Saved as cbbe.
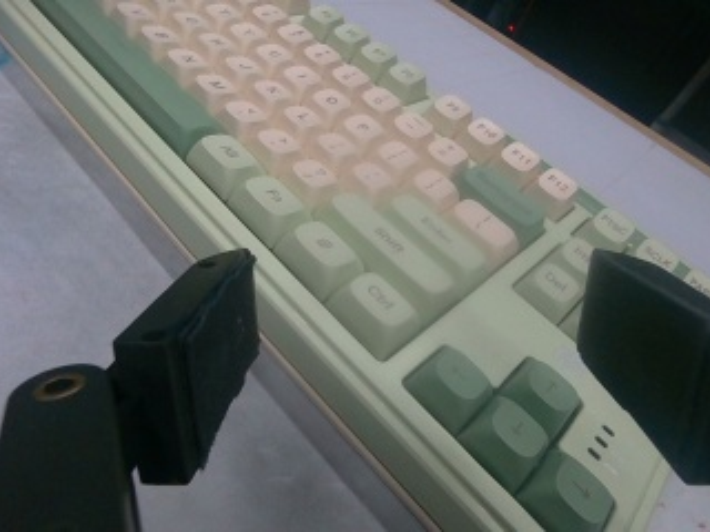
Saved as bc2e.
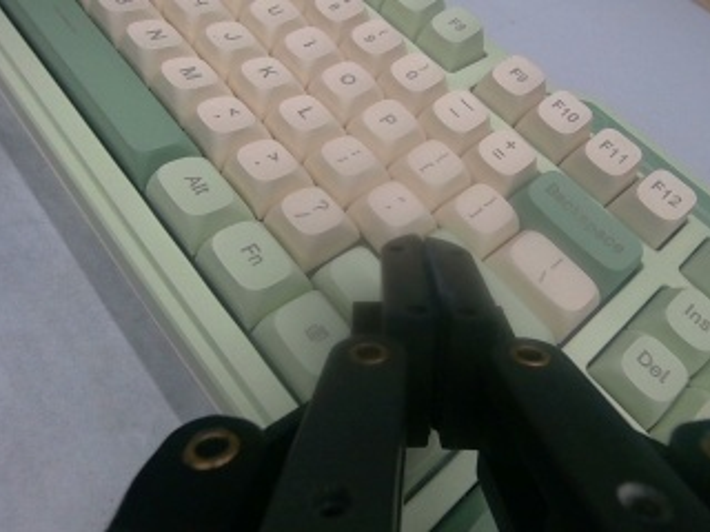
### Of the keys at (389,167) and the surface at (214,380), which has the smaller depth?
The surface at (214,380)

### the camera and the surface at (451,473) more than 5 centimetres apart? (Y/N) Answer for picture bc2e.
Y

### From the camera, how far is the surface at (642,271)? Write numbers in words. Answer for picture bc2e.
Thirteen centimetres

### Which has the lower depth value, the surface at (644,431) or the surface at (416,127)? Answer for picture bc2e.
The surface at (644,431)

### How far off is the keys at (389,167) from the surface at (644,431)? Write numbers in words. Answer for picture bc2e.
Nine centimetres

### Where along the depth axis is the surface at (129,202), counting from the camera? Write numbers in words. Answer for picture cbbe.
Seventeen centimetres

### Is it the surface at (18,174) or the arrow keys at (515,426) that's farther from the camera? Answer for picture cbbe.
The surface at (18,174)

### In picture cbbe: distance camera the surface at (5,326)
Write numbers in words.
Thirteen centimetres

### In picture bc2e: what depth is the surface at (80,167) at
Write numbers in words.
Thirteen centimetres

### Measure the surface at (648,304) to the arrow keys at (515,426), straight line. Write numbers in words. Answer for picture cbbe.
Five centimetres

